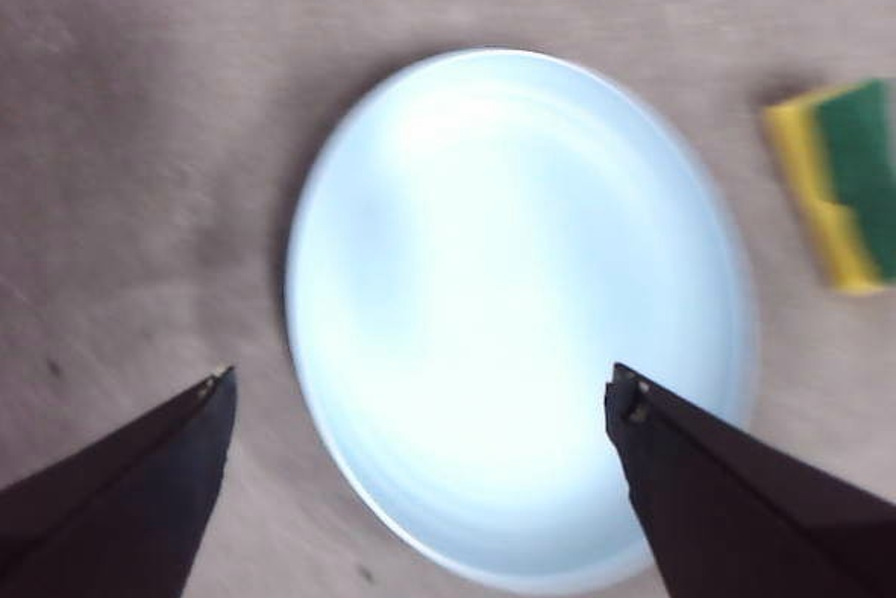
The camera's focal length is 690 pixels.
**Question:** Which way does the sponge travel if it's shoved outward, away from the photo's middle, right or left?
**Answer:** Right

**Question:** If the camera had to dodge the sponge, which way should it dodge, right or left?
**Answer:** Left

